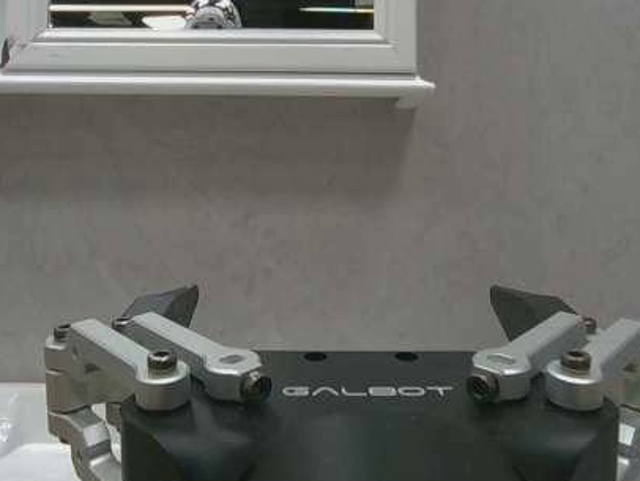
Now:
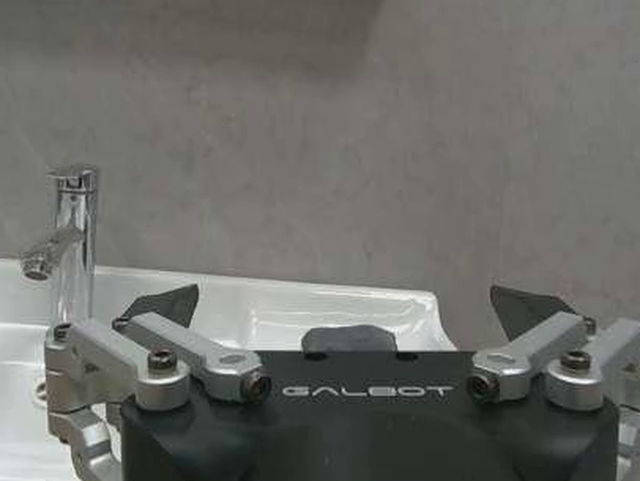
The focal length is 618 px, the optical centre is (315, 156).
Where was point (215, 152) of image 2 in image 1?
[272, 273]
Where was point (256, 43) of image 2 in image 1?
[301, 173]
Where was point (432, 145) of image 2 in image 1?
[470, 251]
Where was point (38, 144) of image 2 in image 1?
[118, 278]
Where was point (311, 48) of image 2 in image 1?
[351, 173]
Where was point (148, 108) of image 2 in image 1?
[212, 239]
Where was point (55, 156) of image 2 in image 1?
[134, 288]
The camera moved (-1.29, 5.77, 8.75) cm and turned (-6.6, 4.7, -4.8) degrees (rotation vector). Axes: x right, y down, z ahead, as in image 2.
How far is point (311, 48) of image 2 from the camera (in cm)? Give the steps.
Same point in image 1: (351, 173)
Lens distortion: small
With the camera's turn undone = (351, 173) rotated by (6.6, -4.7, 4.8) degrees = (302, 103)
Shift in y = 103 - 48 = 55 px
Pixels from centre = 103 - 156 = -53 px
Depth = (focal length × move down - pixels from centre × move ahead) / shift = (618 × 5.77 - (-53) × 8.75) / 55 = (3565.86 - (-463.75)) / 55 = 4029.61 / 55 = 73.3 cm
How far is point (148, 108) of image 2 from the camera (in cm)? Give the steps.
Same point in image 1: (212, 239)
Lens distortion: small
With the camera's turn undone = (212, 239) rotated by (6.6, -4.7, 4.8) degrees = (156, 157)
Shift in y = 157 - 108 = 49 px
Pixels from centre = 157 - 156 = 1 px
Depth = (focal length × move down - pixels from centre × move ahead) / shift = (618 × 5.77 - 1 × 8.75) / 49 = (3565.86 - 8.75) / 49 = 3557.11 / 49 = 72.6 cm
